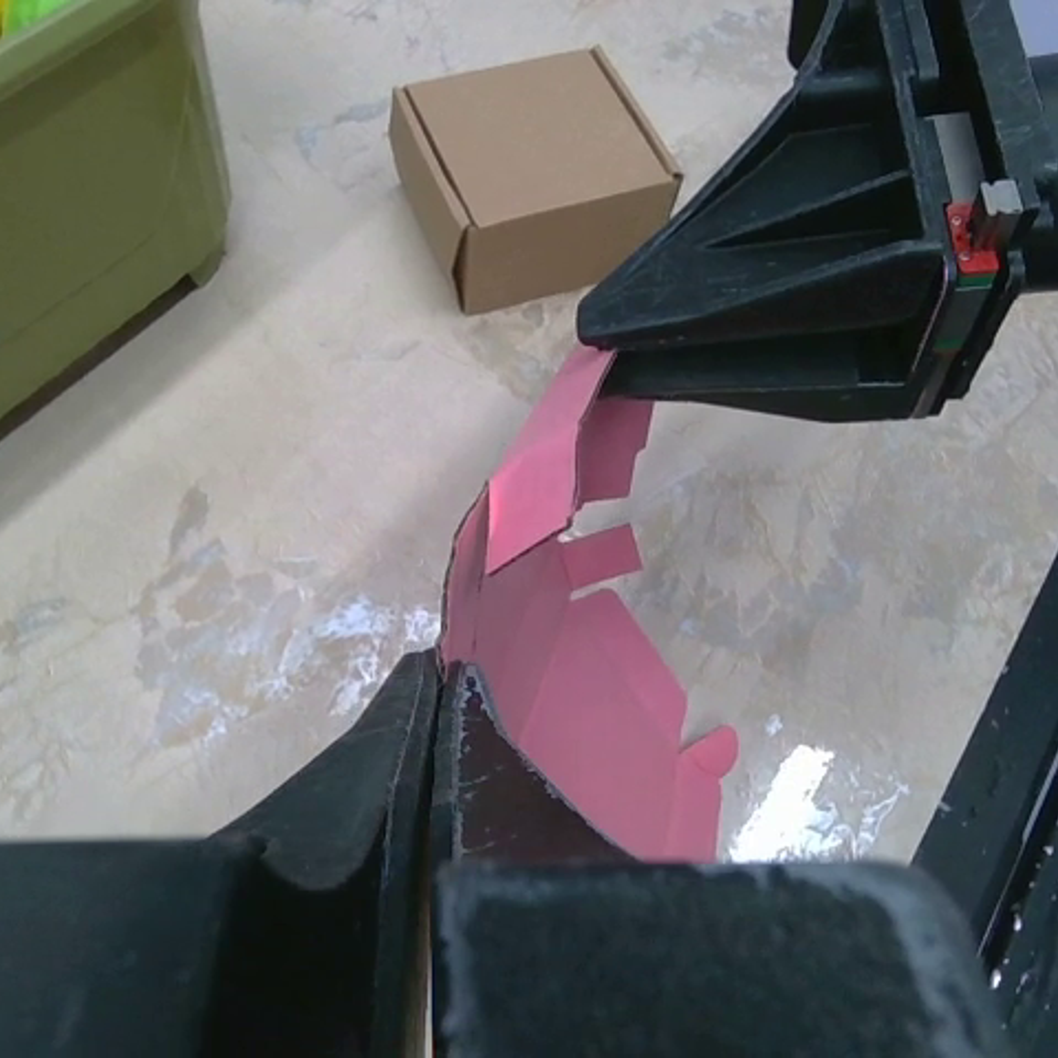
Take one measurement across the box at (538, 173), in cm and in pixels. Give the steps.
Actual size: about 11.6 cm
Edges: (511, 64), (567, 289)
Size in pixels = sqrt((567 - 511)^2 + (289 - 64)^2) = 232 px
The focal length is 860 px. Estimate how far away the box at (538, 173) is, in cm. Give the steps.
Distance = focal length * actual size / size in pixels = 860 * 11.6 / 232 = 43.0 cm
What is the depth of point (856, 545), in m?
0.398
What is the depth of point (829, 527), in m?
0.401
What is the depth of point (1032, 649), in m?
0.382
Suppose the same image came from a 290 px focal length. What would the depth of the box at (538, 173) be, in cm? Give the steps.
Distance = focal length * actual size / size in pixels = 290 * 11.6 / 232 = 14.5 cm
